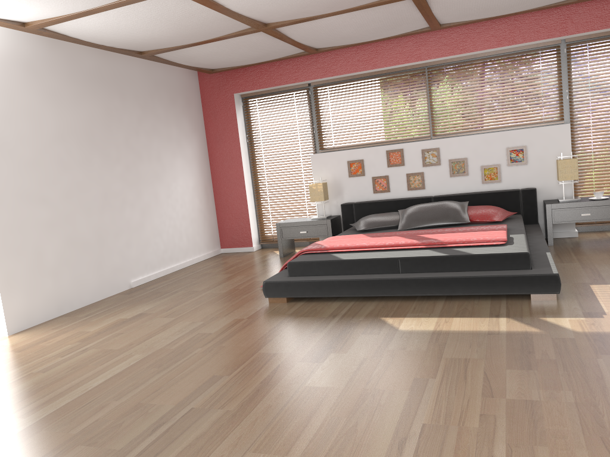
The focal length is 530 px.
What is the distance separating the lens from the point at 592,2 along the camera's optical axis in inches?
211

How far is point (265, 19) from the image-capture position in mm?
4635

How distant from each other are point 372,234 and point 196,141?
298 cm

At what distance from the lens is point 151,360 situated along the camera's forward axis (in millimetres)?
3242

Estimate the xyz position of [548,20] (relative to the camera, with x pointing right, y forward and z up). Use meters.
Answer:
(2.54, 5.51, 2.17)

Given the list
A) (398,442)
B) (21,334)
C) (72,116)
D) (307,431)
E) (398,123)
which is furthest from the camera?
(398,123)

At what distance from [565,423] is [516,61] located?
487 centimetres

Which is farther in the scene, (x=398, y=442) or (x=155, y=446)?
(x=155, y=446)

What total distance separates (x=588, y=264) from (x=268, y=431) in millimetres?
3383

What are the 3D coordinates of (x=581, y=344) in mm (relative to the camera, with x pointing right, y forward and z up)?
(1436, 2747, -606)

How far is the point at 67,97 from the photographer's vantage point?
4920mm

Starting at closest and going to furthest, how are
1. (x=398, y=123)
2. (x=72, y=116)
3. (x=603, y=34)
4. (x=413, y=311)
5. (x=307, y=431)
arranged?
(x=307, y=431) < (x=413, y=311) < (x=72, y=116) < (x=603, y=34) < (x=398, y=123)

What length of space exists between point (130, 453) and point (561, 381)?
189cm

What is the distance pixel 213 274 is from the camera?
5.82 m

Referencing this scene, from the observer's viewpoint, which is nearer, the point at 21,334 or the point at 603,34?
the point at 21,334

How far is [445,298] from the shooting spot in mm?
3880

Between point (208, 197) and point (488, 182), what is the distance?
3557 millimetres

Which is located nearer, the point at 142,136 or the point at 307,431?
the point at 307,431

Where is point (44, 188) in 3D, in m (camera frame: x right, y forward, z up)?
(-2.27, 4.62, 0.35)

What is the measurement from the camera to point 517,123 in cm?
598

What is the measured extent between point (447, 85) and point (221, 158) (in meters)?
3.04

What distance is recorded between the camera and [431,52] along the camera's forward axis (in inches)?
235

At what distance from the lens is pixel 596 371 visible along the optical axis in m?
2.43
